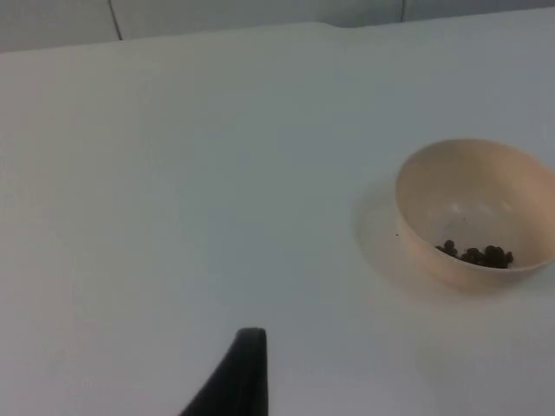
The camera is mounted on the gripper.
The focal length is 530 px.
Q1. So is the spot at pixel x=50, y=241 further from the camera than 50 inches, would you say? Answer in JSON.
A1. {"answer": false}

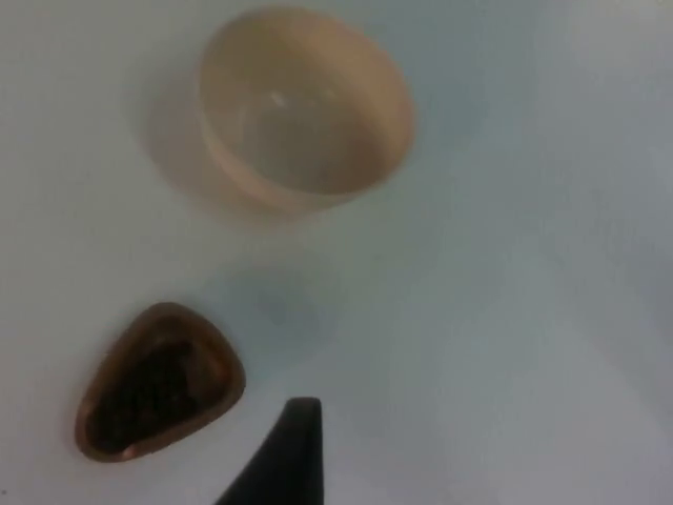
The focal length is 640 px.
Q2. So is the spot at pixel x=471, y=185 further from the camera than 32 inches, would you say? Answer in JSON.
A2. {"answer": false}

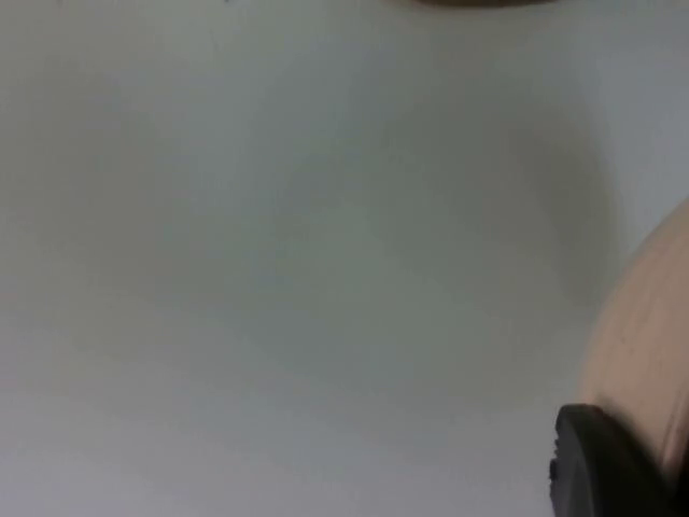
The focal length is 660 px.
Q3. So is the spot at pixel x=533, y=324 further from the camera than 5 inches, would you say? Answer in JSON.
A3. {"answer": true}

